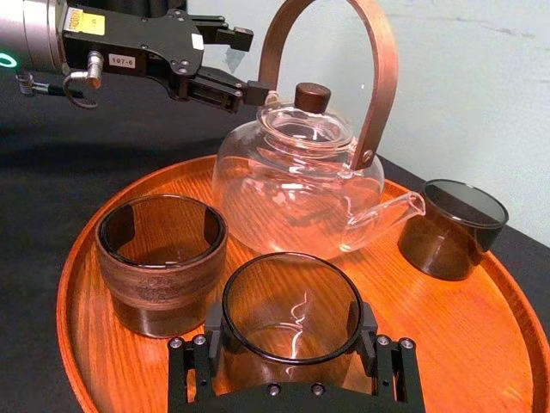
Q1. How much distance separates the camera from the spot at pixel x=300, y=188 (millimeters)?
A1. The depth is 234 millimeters.

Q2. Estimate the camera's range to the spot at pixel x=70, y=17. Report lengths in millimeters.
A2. About 240 millimeters from the camera.

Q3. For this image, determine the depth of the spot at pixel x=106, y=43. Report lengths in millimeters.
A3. Estimated at 239 millimeters.

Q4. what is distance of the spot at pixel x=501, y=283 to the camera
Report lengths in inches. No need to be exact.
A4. Depth: 11 inches.

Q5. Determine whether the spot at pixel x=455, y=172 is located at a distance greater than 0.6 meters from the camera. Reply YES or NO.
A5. NO

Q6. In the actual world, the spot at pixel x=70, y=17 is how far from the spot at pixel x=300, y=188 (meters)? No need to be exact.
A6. Best guess: 0.20 meters.

